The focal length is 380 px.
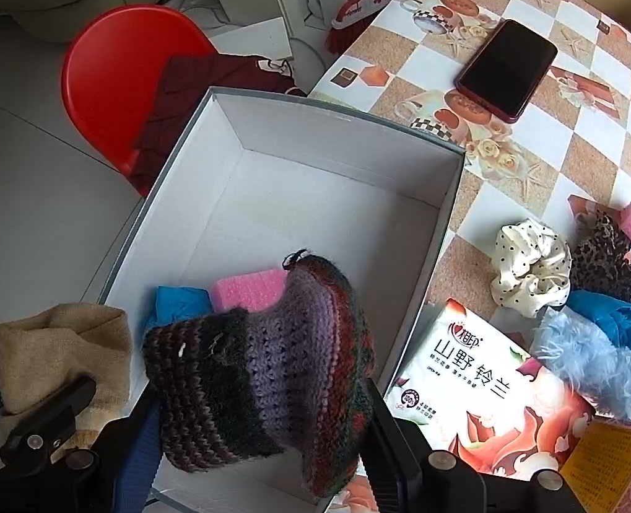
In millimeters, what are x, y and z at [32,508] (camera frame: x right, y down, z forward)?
(-57, 52, 49)

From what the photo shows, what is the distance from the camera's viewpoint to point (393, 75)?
37.5 cm

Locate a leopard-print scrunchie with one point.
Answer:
(607, 263)

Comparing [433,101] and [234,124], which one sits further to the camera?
[433,101]

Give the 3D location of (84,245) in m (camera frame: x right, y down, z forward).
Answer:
(-0.709, -0.045, 1.028)

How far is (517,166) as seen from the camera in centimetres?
33.2

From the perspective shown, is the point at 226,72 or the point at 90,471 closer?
the point at 90,471

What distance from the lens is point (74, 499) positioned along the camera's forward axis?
52 mm

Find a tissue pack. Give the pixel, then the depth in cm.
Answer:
(487, 390), 22.8 cm

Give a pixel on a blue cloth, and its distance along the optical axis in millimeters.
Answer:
[182,305], 285 millimeters

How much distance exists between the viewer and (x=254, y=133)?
33.1cm

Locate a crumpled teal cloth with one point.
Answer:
(629,319)

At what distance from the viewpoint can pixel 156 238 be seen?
0.930ft

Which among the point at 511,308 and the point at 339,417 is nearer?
the point at 339,417

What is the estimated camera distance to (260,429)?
0.092 m

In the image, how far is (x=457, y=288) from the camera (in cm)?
31.2

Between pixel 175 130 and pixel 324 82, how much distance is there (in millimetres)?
420

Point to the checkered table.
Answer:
[586, 111]

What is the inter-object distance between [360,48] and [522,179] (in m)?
0.225

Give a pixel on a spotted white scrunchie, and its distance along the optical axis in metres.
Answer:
(530,272), 0.288 metres

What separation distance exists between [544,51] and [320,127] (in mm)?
322

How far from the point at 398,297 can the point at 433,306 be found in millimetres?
30

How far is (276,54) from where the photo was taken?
2.783ft
